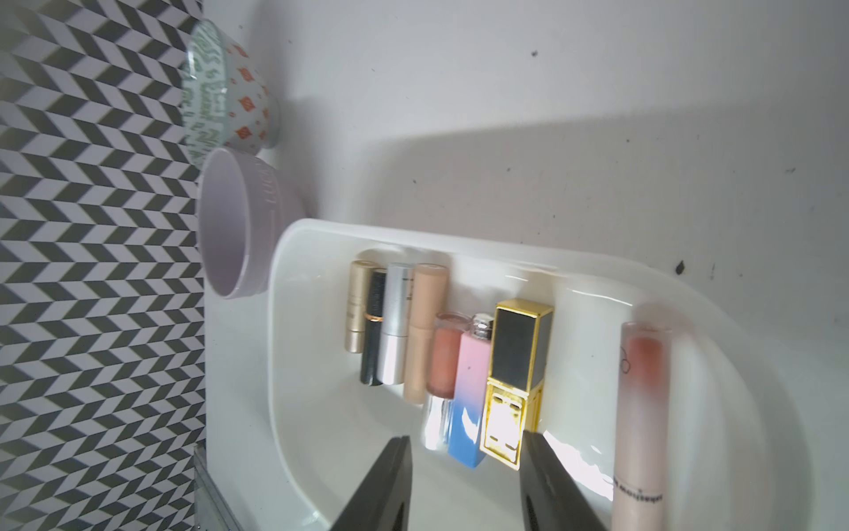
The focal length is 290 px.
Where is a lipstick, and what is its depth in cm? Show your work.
Position in the image: (399, 271)
Endpoints: (389, 384), (401, 262)
Span in the image = sqrt((401 - 389)^2 + (384 - 262)^2) = 123 px
Physical span ≈ 7.5 cm
Depth = focal length * physical span / span in the image = 290 * 7.5 / 123 = 17.7 cm
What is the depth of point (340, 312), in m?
0.220
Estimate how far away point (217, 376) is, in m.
0.447
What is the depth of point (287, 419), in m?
0.203
